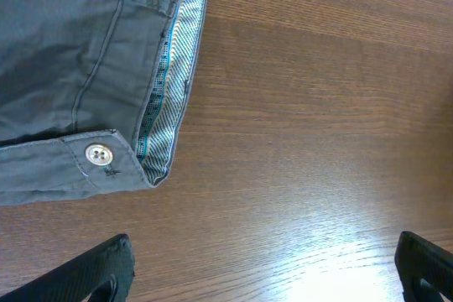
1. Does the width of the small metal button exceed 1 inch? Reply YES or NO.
NO.
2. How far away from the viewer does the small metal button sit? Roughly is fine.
6 inches.
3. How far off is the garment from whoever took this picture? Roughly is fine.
7 inches.
